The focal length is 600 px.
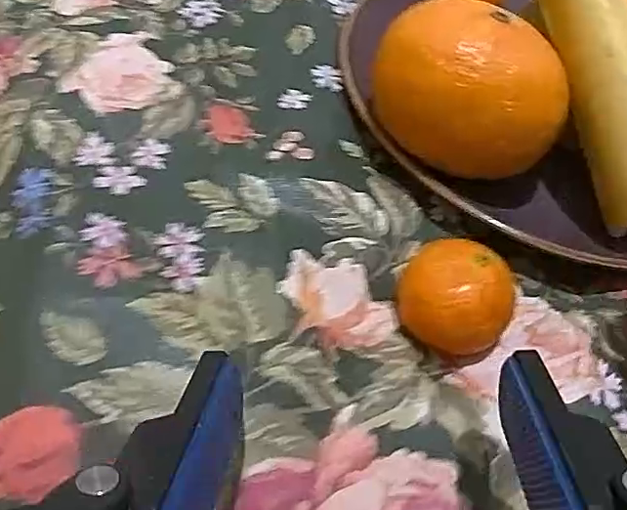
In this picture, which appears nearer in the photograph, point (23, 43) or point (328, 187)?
point (328, 187)

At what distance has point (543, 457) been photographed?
0.087 metres

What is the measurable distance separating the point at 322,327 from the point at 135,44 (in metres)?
0.144

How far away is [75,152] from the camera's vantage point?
0.190 meters

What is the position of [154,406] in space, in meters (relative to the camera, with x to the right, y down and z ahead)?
(-0.040, 0.038, 0.143)

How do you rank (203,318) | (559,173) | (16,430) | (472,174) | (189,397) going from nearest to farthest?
(189,397)
(16,430)
(203,318)
(472,174)
(559,173)

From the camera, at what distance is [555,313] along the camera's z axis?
17.8 cm

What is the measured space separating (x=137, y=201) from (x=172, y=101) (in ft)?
0.161

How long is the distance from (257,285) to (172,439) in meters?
0.082

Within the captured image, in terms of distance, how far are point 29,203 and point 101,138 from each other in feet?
0.124

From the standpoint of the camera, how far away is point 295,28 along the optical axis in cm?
24.8

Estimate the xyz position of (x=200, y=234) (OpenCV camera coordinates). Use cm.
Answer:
(-3.4, -0.6, 17.9)

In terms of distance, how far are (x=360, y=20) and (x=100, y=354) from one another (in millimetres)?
170

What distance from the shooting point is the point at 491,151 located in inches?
6.88

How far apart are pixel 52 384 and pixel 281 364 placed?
60mm

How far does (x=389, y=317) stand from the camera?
16.9 cm

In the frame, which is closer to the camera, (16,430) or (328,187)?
(16,430)

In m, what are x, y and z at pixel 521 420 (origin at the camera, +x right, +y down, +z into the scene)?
(0.036, 0.030, 0.100)

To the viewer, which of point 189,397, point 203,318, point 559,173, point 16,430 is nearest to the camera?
point 189,397

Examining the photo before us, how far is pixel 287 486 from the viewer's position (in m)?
0.137

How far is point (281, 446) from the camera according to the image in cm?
14.3

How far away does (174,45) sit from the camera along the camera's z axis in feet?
0.764

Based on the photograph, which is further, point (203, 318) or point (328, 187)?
point (328, 187)
